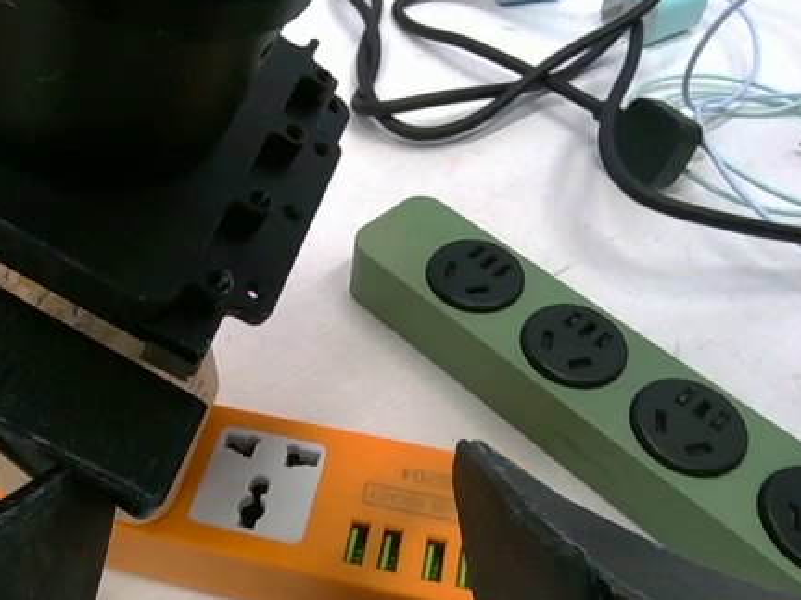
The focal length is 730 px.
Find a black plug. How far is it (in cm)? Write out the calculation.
Position in the image: (657, 139)
Edge pixels: (615, 124), (691, 162)
Size in the image = √((691 − 615)² + (162 − 124)²) = 85 px
Actual size ≈ 3.9 cm
Distance = focal length × actual size / size in the image = 730 × 3.9 / 85 = 33.5 cm
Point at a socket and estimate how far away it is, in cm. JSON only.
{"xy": [701, 510], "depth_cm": 21.5}
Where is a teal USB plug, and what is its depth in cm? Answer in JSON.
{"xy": [677, 15], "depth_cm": 42.3}
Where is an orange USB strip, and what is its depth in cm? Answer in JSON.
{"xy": [303, 519], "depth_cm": 20.2}
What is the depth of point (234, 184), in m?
0.124
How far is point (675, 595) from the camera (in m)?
0.074
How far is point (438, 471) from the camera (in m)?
0.211
